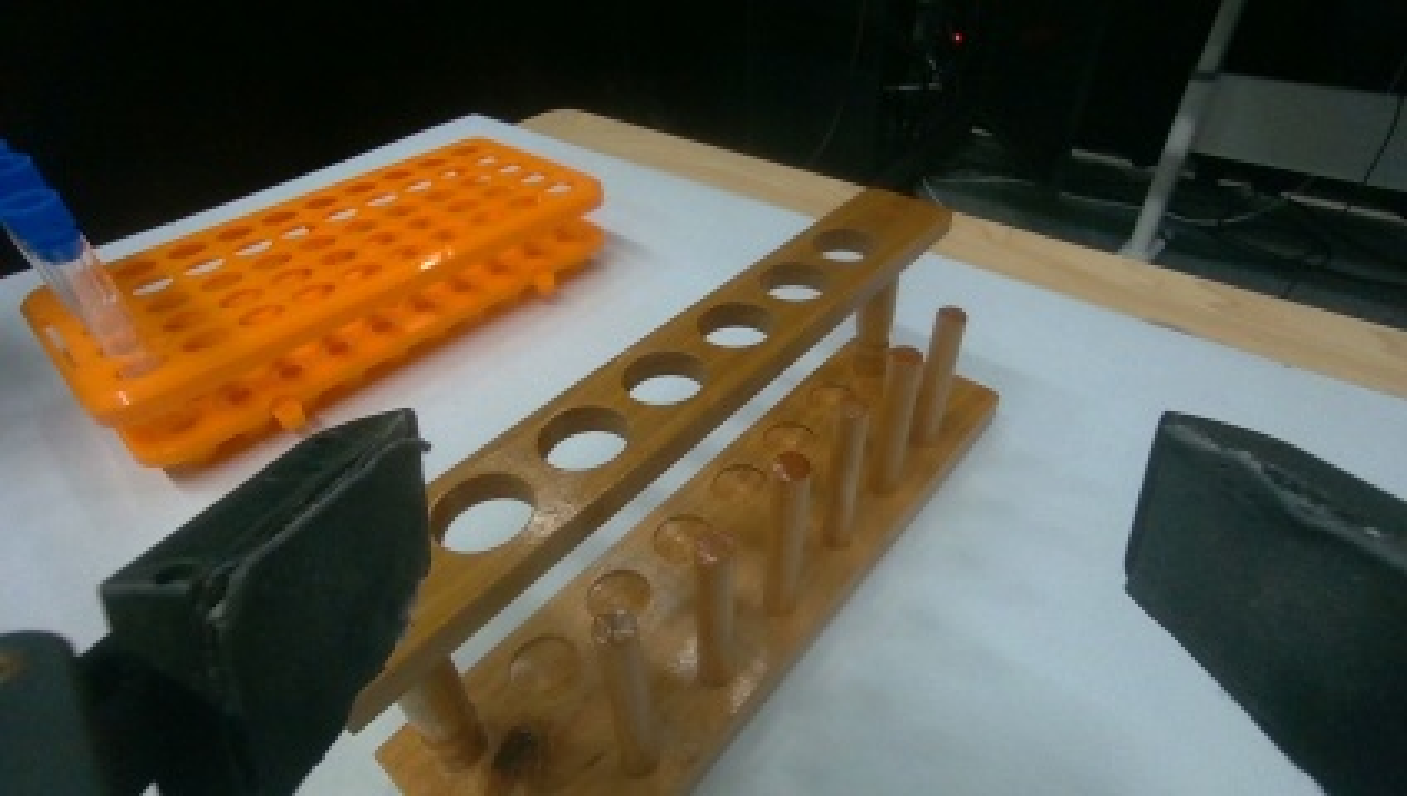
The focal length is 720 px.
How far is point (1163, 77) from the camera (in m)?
1.797
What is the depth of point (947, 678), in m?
0.212
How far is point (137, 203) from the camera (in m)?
0.922
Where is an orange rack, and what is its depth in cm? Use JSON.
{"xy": [290, 300], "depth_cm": 30.6}
